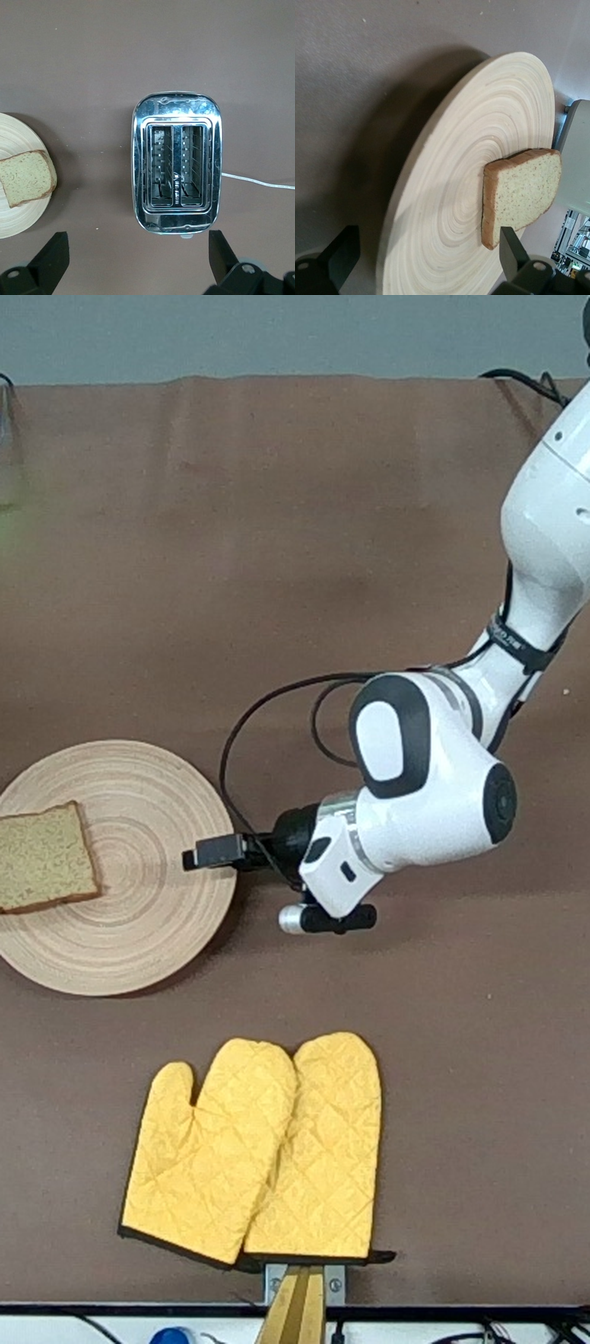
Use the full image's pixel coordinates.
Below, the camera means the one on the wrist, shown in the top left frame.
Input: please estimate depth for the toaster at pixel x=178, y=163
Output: around 0.406m
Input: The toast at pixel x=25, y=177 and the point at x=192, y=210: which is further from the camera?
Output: the toast at pixel x=25, y=177
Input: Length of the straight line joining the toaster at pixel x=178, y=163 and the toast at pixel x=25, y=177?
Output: around 0.363m
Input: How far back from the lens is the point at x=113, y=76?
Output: around 0.563m
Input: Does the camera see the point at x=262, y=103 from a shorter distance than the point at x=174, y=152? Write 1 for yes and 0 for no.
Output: 0
